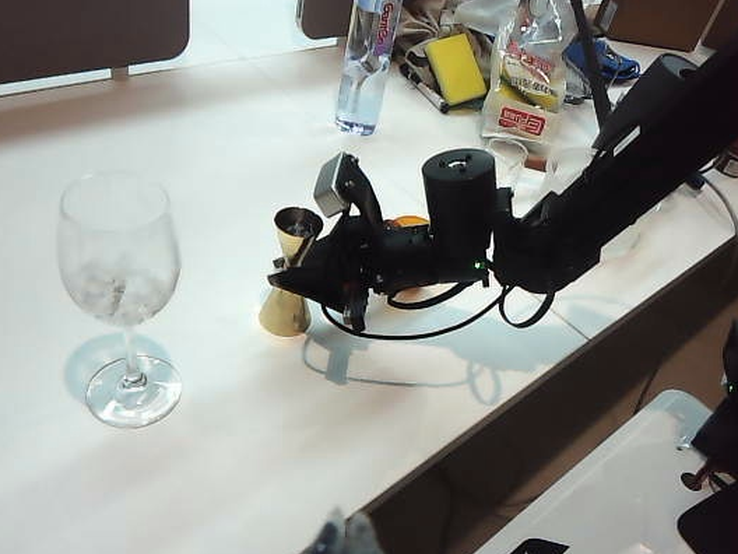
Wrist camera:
What's the camera depth reading for the yellow sponge near column 457, row 69?
[A] 1.04m
[B] 2.10m

[A]

How far is the surface at column 262, row 24 from where the picture was taken?
[A] 0.67m
[B] 1.15m

[B]

The surface at column 605, row 220 vs the surface at column 7, row 4: is the first one nearer the camera?
[A] Yes
[B] No

[A]

